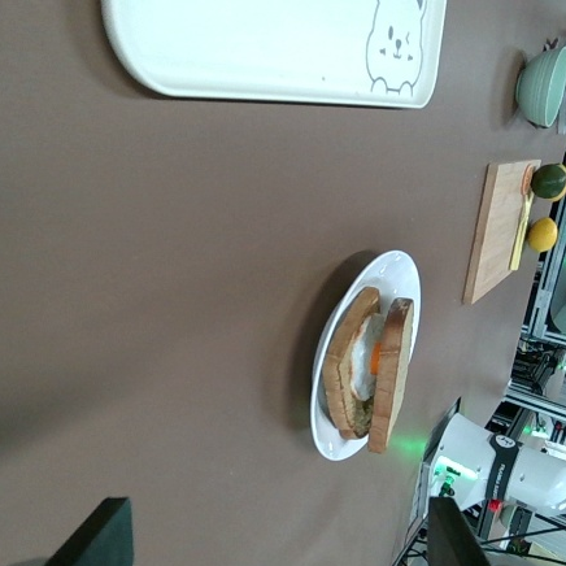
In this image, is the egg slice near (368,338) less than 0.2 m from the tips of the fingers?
Nope

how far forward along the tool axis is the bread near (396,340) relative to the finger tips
0.299 m

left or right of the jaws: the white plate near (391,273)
Right

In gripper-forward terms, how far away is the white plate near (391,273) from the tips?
0.363 m

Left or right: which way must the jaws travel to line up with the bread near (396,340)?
Right

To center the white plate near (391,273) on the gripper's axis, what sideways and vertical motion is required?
Right by 0.090 m / up by 0.076 m

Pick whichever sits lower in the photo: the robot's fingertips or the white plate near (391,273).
The robot's fingertips

